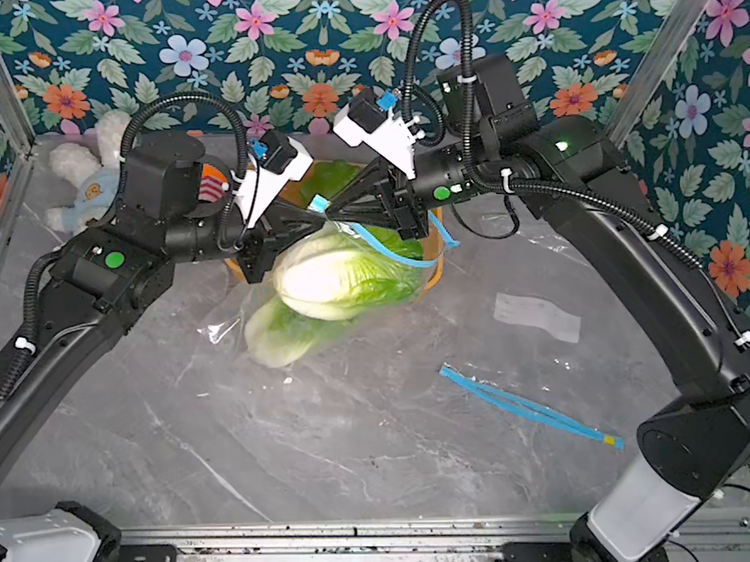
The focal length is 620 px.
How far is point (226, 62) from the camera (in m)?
1.136
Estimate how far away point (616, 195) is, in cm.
49.0
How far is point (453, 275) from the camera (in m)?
1.036
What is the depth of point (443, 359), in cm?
93.5
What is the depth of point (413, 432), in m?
0.869
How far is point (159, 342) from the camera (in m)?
0.957
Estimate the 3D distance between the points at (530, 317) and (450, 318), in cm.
12.9
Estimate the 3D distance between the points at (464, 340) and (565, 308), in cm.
18.1
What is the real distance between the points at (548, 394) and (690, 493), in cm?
42.1
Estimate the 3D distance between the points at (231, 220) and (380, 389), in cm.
44.9
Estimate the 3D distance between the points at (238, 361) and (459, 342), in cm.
34.1
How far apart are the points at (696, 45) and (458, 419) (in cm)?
73.5
